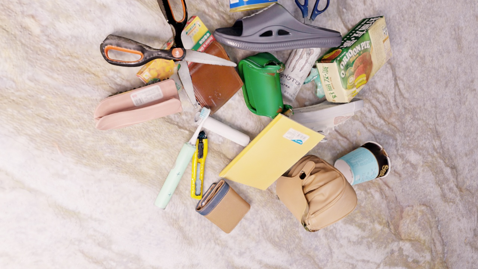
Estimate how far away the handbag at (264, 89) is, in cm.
70.6
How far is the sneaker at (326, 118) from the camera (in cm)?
84.7
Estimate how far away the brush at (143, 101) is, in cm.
58.0
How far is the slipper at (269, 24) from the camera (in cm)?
66.8
